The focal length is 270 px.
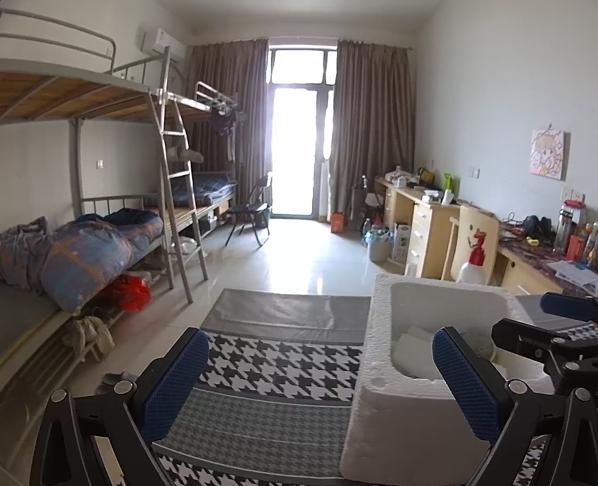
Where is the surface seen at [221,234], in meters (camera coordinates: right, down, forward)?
(-0.949, -0.104, 3.232)

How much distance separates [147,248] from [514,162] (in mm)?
2556

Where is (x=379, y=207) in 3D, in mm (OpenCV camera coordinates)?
(945, -419, 3088)

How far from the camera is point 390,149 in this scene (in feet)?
11.476

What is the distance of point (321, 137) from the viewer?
11.982ft

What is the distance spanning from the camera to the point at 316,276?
2342mm

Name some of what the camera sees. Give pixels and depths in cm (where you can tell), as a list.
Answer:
- bunk bed [75,190]
- houndstooth cloth [273,366]: 36.5 cm
- white foam box [410,419]: 14.0 cm
- rolled blue quilt [84,252]
- white spray bottle [472,265]: 36.3 cm

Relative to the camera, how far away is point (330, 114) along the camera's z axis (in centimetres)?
350.7

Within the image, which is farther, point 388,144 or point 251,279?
point 388,144

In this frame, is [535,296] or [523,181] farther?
[523,181]

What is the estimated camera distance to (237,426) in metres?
0.261

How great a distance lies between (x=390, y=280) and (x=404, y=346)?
7.5 centimetres

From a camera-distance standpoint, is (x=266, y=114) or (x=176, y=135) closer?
(x=176, y=135)

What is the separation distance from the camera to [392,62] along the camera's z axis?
3.077m

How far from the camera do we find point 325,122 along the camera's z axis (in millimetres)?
3582

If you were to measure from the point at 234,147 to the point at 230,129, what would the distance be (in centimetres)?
53.4

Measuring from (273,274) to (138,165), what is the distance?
6.854 feet

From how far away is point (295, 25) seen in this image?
2982mm
